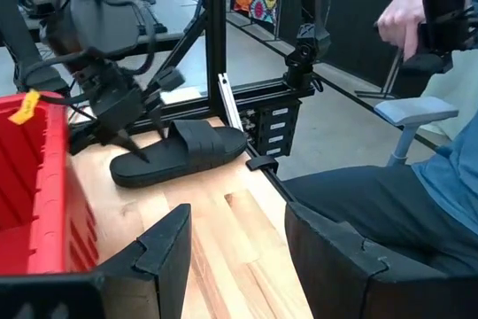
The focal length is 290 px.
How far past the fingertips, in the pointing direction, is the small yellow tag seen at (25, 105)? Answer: 22.2 cm.
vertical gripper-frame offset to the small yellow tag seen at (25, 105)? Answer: 0.7 cm up.
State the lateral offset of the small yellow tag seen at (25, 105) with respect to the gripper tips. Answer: 22.0 cm to the left.
